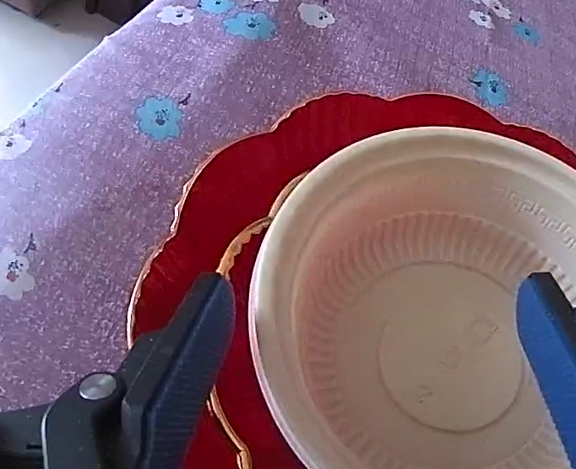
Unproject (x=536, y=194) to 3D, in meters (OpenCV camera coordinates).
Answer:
(0.092, -0.013, 0.178)

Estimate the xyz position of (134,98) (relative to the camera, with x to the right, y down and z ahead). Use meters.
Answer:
(-0.069, -0.057, 0.217)

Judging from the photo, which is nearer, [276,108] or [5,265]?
[5,265]

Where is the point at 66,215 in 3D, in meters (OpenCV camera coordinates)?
(-0.084, -0.004, 0.184)

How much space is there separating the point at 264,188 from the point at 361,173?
32 millimetres

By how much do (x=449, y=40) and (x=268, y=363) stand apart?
240mm

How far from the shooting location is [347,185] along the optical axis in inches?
6.43

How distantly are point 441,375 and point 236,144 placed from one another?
10.7 cm

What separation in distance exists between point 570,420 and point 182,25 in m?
0.242

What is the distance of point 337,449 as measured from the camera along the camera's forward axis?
4.78 inches

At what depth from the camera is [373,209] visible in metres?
0.173

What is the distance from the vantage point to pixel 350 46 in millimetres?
263

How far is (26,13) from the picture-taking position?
4.030ft

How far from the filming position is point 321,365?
156 mm

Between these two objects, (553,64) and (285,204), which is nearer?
(285,204)

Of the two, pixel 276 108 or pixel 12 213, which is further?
pixel 276 108

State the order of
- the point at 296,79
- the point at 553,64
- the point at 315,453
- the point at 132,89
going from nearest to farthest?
the point at 315,453 → the point at 132,89 → the point at 296,79 → the point at 553,64

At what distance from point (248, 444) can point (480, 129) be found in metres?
0.148

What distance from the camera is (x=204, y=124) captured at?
21.6cm

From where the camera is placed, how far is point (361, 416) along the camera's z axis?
0.525 ft

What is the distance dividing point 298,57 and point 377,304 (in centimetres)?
13.6

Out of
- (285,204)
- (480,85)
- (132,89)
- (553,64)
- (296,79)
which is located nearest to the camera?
(285,204)

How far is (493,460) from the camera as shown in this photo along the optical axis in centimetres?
15.4
